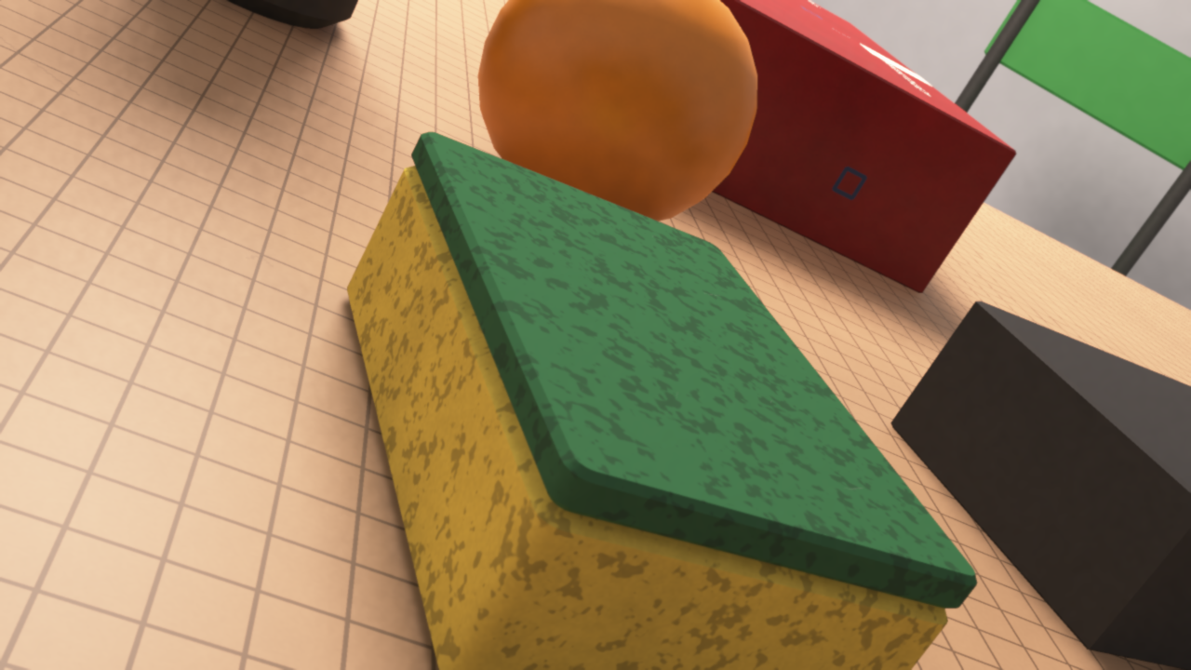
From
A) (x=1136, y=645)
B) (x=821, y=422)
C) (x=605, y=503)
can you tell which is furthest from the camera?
(x=1136, y=645)

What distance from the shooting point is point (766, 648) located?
161 millimetres

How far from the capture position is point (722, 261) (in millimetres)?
240

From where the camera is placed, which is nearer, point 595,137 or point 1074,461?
point 1074,461

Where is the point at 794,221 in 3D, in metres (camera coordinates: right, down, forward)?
(0.073, -0.042, 0.462)

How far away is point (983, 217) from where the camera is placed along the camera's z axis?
76.3 cm

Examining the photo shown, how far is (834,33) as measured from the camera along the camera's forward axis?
52.1 centimetres

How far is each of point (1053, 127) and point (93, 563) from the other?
287.5cm

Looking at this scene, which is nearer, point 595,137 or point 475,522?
point 475,522

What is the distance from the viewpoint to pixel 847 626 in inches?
6.44

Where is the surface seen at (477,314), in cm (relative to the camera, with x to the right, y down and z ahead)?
(-1.6, -0.3, 17.2)

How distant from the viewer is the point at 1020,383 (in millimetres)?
292

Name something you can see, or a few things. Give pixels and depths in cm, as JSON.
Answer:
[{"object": "sponge", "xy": [622, 445], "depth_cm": 14.8}]

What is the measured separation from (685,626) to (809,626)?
0.058 ft

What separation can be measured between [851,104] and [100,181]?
0.29m

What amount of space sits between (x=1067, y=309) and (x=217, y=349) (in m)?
0.52

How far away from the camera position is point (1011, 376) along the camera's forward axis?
0.966 feet

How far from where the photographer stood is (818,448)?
17.9 cm
